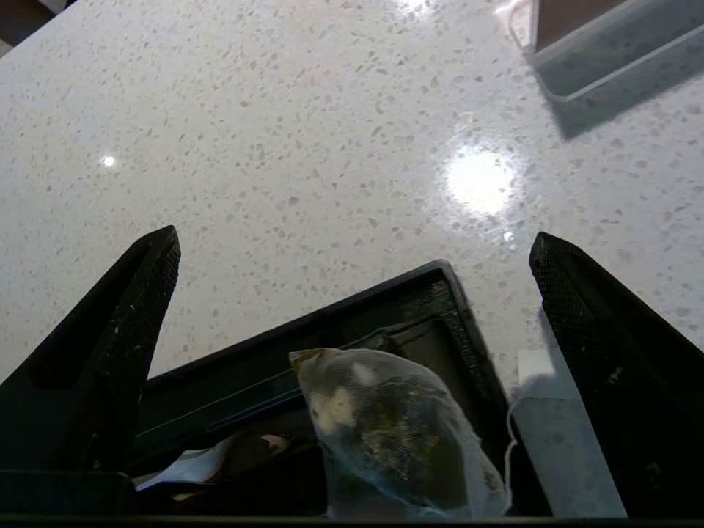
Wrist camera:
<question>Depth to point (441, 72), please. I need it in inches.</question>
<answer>8 in</answer>
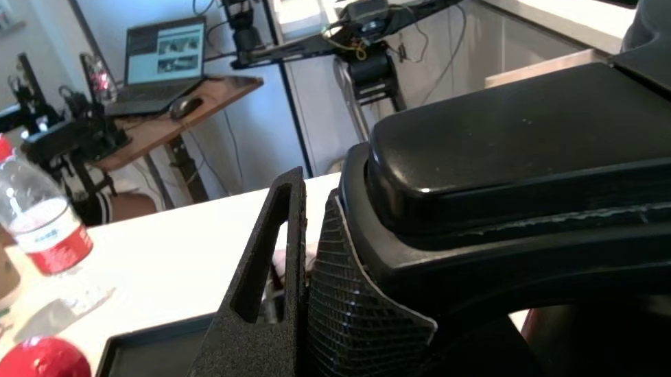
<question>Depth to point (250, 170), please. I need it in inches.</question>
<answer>76 in</answer>
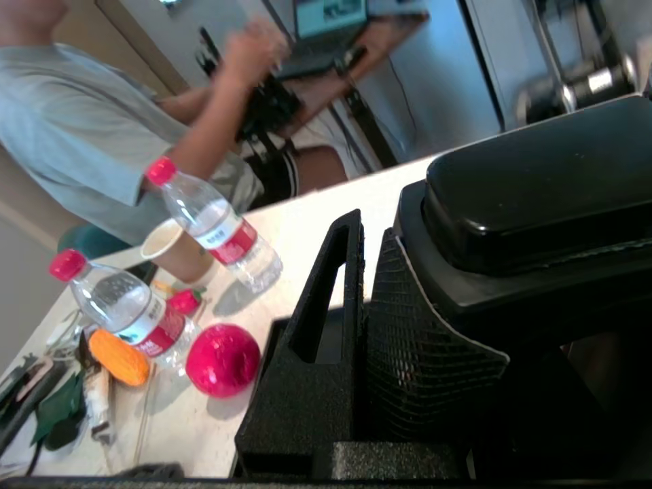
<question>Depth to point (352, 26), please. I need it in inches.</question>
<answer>51 in</answer>
